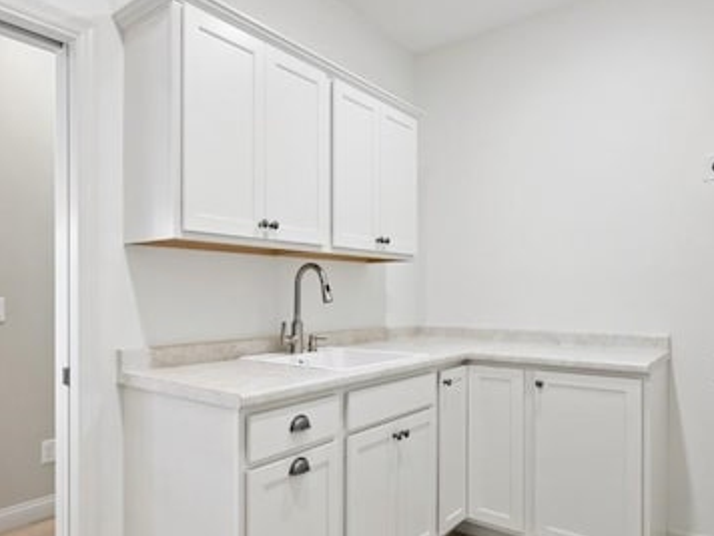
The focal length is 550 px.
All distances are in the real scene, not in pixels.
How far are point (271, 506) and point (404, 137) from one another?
2.01 metres

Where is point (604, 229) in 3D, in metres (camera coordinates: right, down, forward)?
(1.26, -0.19, 2.97)

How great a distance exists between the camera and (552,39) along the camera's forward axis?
3.17 meters

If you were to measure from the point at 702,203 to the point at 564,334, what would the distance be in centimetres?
88

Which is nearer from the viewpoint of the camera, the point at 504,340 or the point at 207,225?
the point at 207,225

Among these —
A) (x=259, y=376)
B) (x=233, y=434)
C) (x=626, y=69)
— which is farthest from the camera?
(x=626, y=69)

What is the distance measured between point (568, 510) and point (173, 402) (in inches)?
68.7

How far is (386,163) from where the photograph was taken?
281 cm

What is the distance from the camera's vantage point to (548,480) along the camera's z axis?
244 centimetres

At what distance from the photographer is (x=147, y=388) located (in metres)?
1.76

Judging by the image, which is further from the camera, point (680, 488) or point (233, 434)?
point (680, 488)

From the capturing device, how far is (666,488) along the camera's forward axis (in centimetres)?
271

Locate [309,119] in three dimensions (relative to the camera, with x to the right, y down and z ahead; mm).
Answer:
(-204, -606, 2310)

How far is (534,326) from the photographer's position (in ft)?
10.3

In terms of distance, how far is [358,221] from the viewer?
8.50 ft

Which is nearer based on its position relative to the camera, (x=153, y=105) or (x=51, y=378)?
(x=153, y=105)

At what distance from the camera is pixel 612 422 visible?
232 centimetres

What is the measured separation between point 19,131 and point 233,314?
1.62 meters

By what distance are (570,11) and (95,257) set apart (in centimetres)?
274

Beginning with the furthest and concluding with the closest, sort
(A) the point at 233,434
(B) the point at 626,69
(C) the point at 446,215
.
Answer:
(C) the point at 446,215 > (B) the point at 626,69 > (A) the point at 233,434

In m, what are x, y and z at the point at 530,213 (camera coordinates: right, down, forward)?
(0.96, -0.29, 3.20)

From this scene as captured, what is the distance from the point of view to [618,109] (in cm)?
296

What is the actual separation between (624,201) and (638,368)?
1029 mm
